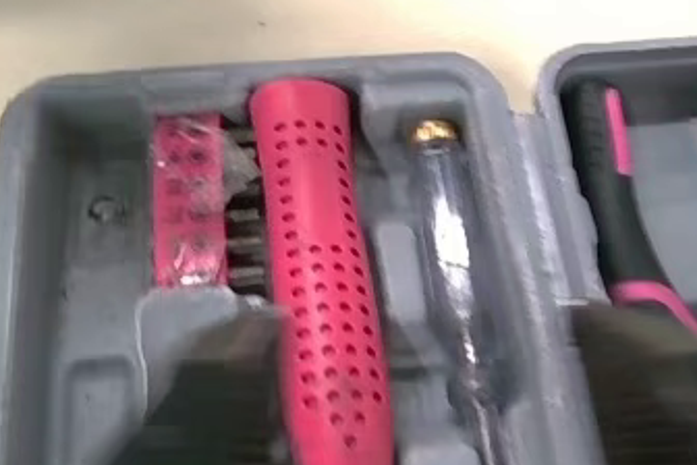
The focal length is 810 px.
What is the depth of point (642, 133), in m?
0.210
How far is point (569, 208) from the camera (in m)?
0.189
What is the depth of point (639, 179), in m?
0.202
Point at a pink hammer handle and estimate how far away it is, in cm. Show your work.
Pixel: (337, 372)
Opposite edges: (278, 303), (371, 292)
Apparent size = sqrt((371 - 278)**2 + (303 - 292)**2) = 94 px
Actual size ~ 2.0 cm
Distance from the camera = focal length * actual size / apparent size = 810 * 2.0 / 94 = 17.2 cm
